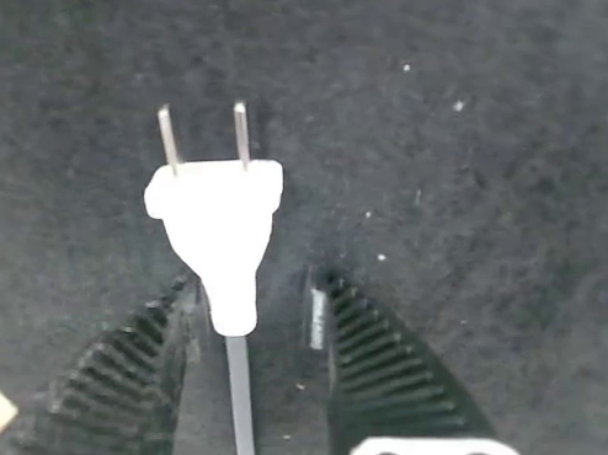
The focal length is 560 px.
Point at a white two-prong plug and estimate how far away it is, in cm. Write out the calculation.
Location: (216, 207)
Endpoints: (145, 204), (271, 225)
Apparent size = sqrt((271 - 145)^2 + (225 - 204)^2) = 128 px
Physical size ≈ 2.5 cm
Depth = focal length * physical size / apparent size = 560 * 2.5 / 128 = 10.9 cm
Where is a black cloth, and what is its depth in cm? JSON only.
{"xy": [448, 84], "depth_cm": 9.7}
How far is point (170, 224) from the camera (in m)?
0.108
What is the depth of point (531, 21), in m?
0.091
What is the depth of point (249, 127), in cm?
10.3
